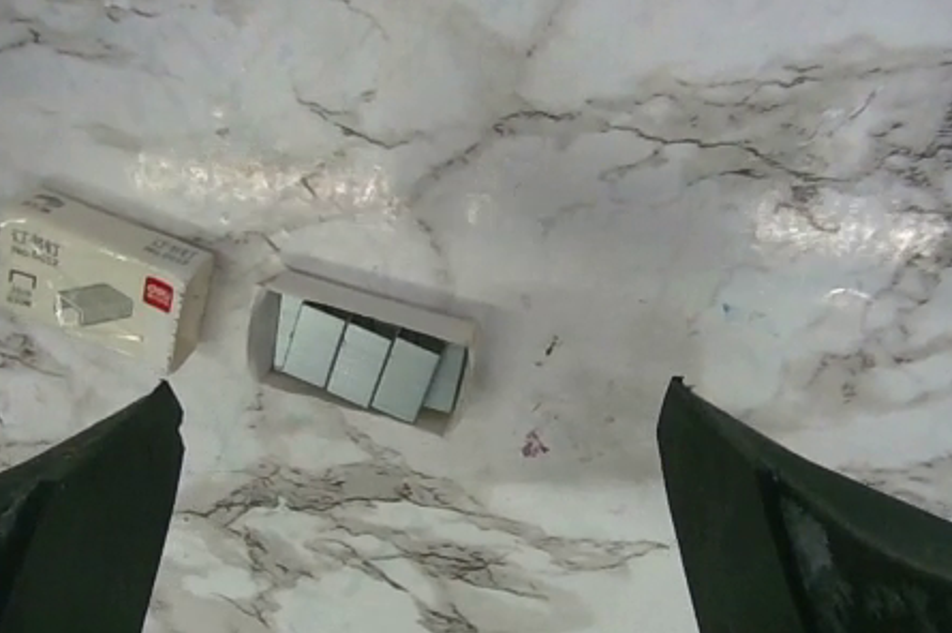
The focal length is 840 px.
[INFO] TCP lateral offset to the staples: Left 1.6 centimeters
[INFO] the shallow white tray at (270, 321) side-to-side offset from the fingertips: Left 4.0 centimeters
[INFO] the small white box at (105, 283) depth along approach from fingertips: 6.5 centimeters
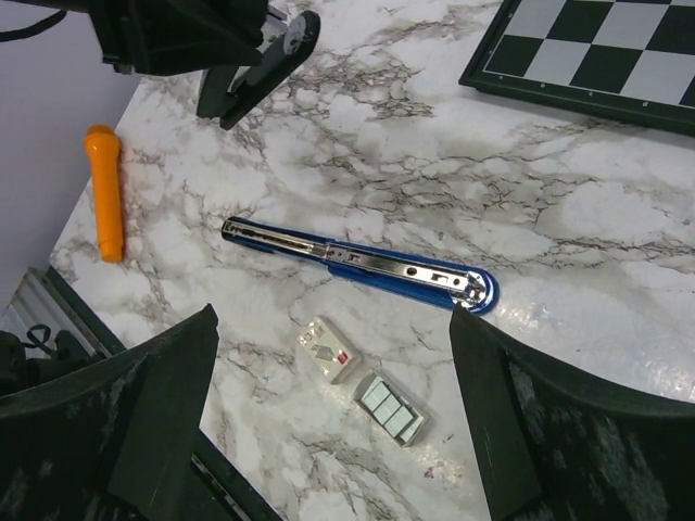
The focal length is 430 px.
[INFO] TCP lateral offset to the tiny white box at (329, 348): Left 1.1 centimeters
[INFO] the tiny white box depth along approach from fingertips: 9.6 centimeters
